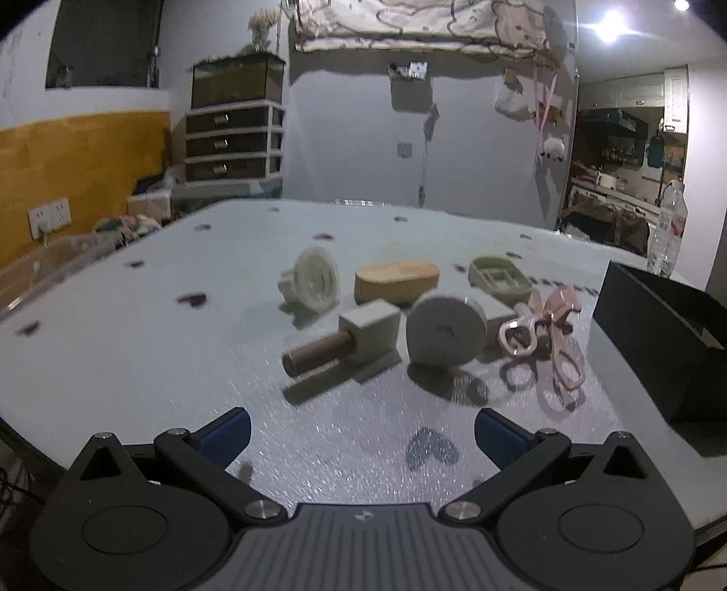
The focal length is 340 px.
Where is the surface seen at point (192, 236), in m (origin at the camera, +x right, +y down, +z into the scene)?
(-0.259, -0.144, 0.455)

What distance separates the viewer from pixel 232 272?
34.0 centimetres

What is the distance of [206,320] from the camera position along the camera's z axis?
25.4 centimetres

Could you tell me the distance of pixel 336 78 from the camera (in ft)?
3.22

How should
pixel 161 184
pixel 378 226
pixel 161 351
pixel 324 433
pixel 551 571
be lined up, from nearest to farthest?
pixel 551 571
pixel 324 433
pixel 161 351
pixel 378 226
pixel 161 184

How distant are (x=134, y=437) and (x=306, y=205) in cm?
59.7

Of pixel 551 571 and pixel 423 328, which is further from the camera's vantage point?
pixel 423 328

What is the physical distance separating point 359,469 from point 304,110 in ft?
4.21

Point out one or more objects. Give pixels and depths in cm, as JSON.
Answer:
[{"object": "table", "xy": [182, 364], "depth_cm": 20.5}]

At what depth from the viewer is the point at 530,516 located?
0.05m

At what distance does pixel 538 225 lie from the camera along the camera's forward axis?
117.4 centimetres

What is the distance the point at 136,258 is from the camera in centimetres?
37.1

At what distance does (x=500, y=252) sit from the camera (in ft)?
1.55

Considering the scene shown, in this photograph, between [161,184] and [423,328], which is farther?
[161,184]

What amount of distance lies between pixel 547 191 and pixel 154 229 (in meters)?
1.41

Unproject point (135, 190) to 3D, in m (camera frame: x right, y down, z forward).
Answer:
(-0.858, -0.534, 0.988)

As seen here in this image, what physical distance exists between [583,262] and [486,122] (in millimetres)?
820

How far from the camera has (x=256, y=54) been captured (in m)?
0.81
